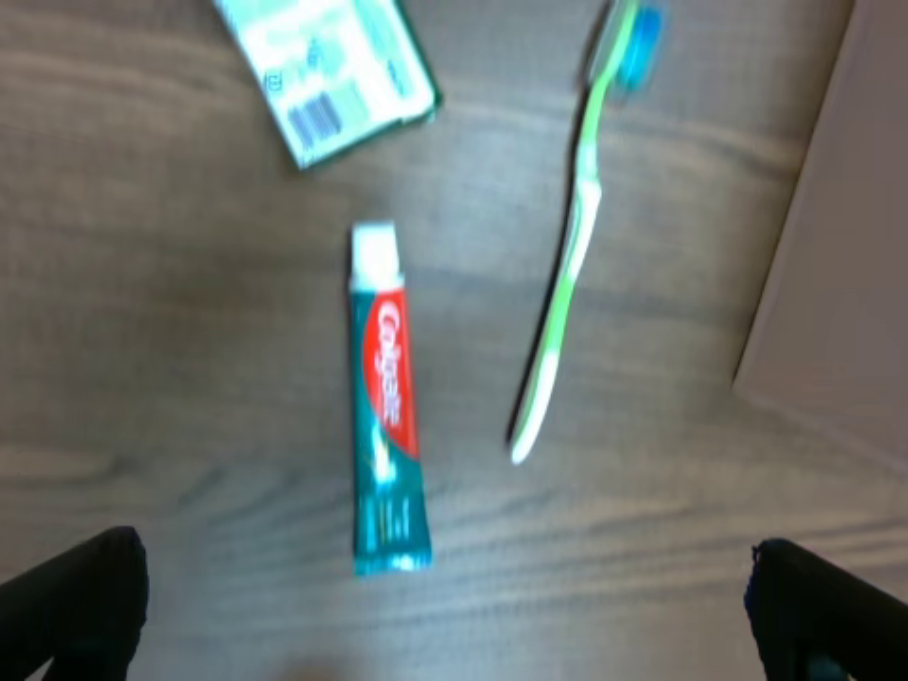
(1) I'm aiming for the toothpaste tube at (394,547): left or right from here? Tell me briefly.
Solution: The toothpaste tube? left.
(2) Say whether the arm needs to shift left or right to align with the green packet at (333,55). Answer in a sentence.
Solution: For the green packet at (333,55), it's left.
(3) Vertically, in the gripper's view, how far is the toothbrush from the jaws' center line? Answer in a sentence.
Solution: Go 6.8 centimeters up.
(4) How far is the toothpaste tube beyond where the jaws currently end, along the gripper axis? Tell me briefly.
Solution: About 12.0 centimeters along the axis.
(5) Is the toothbrush further left than the gripper is?
Solution: Nope
